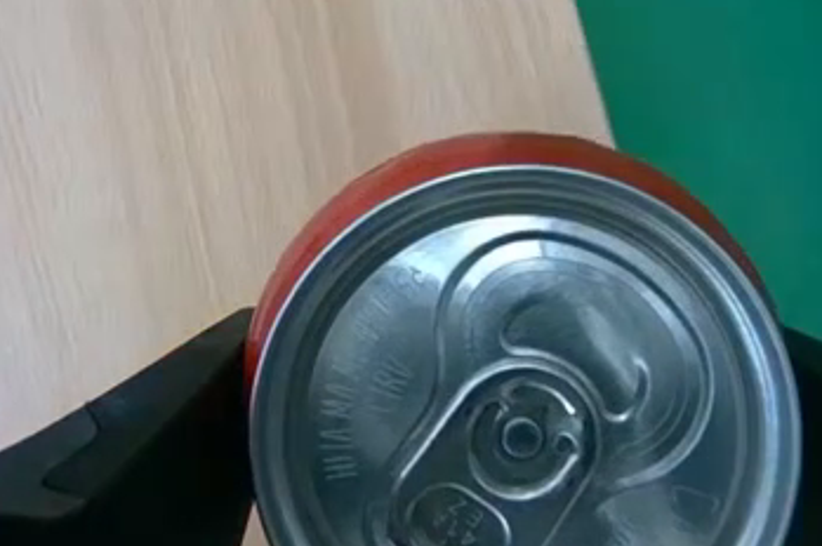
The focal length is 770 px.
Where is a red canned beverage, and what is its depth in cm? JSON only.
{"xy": [524, 396], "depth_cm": 8.0}
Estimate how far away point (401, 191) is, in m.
0.08
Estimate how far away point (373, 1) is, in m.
0.21
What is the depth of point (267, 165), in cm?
20.8
